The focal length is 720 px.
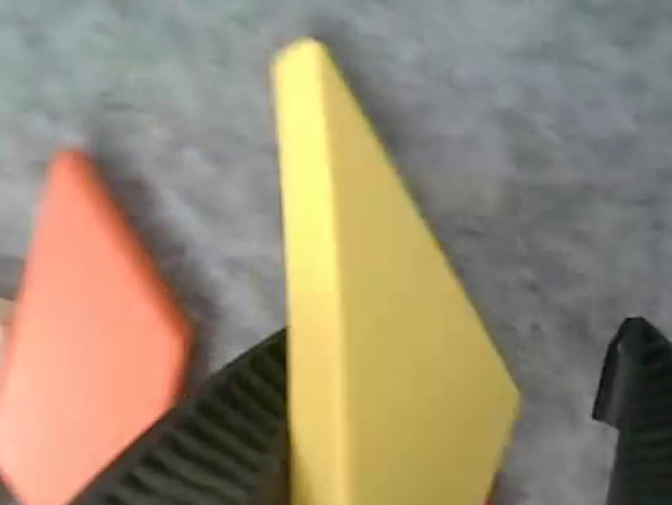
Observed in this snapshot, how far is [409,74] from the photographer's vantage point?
4.64 inches

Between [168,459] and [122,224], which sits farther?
[122,224]

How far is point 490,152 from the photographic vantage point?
121 mm

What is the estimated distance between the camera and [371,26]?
11.6 cm

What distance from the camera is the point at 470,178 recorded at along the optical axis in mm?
121

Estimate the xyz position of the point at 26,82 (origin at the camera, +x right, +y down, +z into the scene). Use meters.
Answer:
(-0.049, -0.027, 0.118)

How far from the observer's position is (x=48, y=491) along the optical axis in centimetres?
12.2

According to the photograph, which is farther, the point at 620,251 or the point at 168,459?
the point at 620,251

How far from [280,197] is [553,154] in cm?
4.7

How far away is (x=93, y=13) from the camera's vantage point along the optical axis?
0.12m

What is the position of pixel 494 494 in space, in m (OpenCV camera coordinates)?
(0.029, 0.044, 0.133)

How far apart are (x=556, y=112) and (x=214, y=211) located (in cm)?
6.0

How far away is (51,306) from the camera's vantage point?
116 millimetres

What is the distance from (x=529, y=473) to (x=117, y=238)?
82mm

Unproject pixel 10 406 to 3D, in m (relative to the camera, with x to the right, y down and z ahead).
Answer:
(-0.051, 0.024, 0.119)

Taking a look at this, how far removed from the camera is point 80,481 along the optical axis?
12.1cm

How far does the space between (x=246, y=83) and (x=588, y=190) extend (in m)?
0.06

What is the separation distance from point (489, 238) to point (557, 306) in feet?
0.06

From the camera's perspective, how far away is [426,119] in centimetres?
11.9
